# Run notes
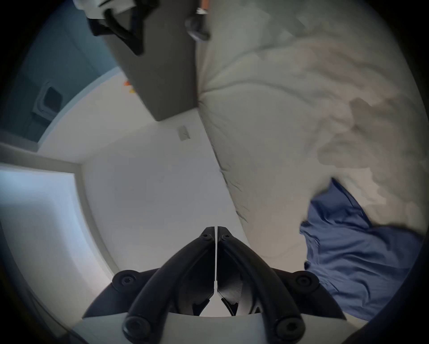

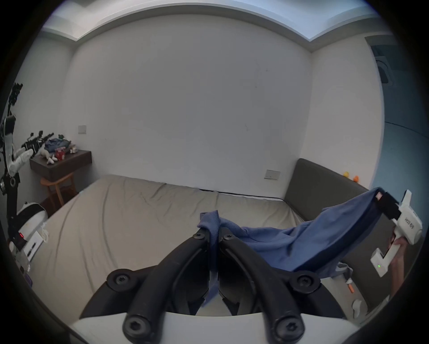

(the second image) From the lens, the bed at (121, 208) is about 68.5 cm away.
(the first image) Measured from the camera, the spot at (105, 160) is 120.8 cm away.
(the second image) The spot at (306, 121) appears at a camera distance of 104.7 cm.
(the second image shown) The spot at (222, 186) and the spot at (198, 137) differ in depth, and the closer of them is the spot at (198, 137).
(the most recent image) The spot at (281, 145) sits 112.4 cm from the camera.
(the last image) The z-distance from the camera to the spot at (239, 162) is 115.5 cm.
